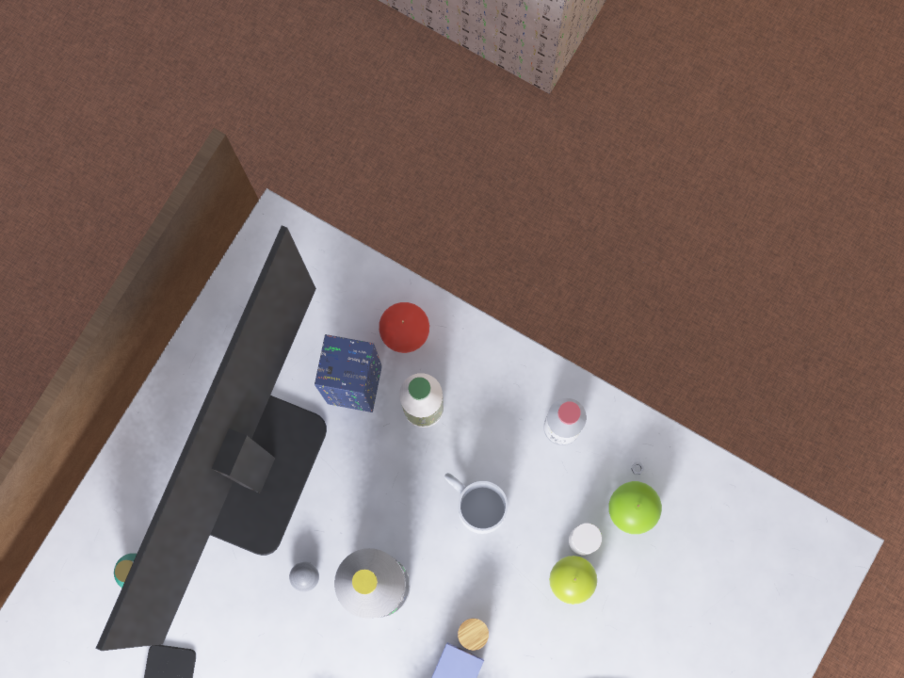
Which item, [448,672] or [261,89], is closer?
[448,672]

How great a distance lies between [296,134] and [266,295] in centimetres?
124.4

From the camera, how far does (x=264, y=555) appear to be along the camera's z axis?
2.039 meters

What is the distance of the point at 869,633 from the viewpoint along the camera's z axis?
270.7 centimetres

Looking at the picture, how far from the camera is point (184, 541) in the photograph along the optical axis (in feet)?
5.930

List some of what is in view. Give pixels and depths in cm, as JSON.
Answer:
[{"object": "monitor", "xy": [231, 456], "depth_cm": 179.3}, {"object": "mug", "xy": [480, 505], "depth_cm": 205.3}]

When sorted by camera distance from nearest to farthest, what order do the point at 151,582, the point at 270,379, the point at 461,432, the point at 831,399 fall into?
1. the point at 151,582
2. the point at 270,379
3. the point at 461,432
4. the point at 831,399

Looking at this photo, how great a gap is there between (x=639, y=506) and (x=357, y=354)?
0.451m

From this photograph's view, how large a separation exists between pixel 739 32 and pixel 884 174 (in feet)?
1.368

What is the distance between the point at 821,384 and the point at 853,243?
11.71 inches

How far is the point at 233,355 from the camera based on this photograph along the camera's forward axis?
65.93 inches

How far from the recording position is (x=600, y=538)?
197.6 cm

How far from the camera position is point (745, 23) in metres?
2.941

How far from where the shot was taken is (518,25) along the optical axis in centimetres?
267.7

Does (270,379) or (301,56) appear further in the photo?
(301,56)

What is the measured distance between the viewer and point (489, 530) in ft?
6.530

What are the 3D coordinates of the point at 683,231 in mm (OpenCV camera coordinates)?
(466, -217, 2859)

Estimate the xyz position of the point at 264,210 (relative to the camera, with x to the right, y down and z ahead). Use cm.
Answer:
(-28.4, -19.4, 214.4)
